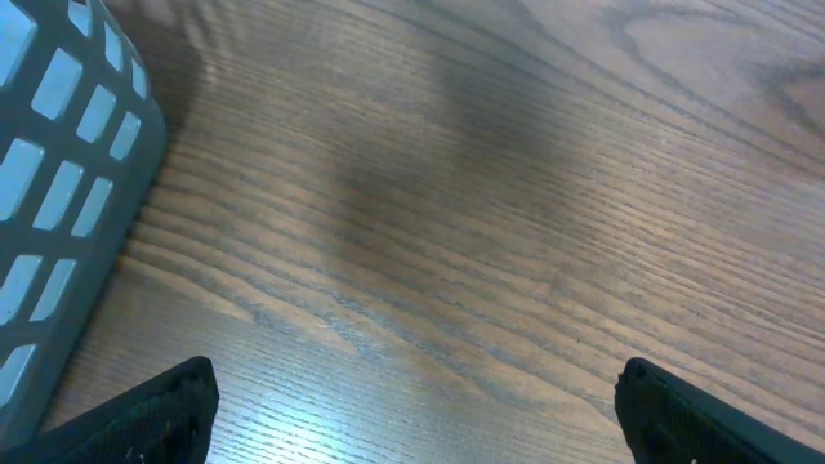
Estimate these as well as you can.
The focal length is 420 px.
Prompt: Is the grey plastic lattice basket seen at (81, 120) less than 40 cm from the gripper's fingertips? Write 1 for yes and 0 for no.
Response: 1

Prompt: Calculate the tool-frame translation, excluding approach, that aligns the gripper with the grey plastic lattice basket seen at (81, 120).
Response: left by 12.4 cm; up by 4.2 cm

